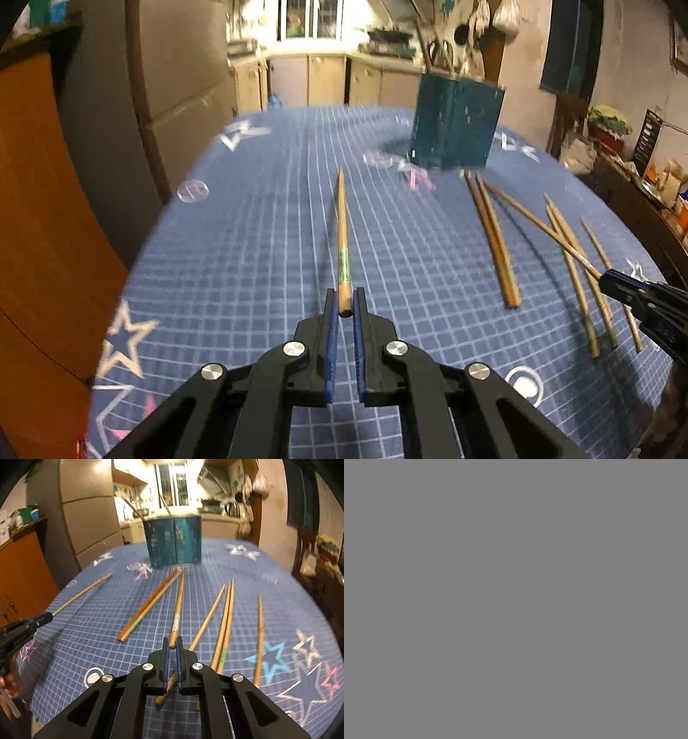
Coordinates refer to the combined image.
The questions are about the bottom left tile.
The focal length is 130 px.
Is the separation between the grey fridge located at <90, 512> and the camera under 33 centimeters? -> No.
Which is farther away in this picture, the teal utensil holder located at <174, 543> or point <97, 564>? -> The more distant is point <97, 564>.
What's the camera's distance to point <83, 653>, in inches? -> Depth: 6.6 inches.
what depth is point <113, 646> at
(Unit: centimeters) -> Estimated at 17.7 centimeters.
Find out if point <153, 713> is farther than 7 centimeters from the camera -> Yes.
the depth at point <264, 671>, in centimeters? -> Its depth is about 12.2 centimeters.
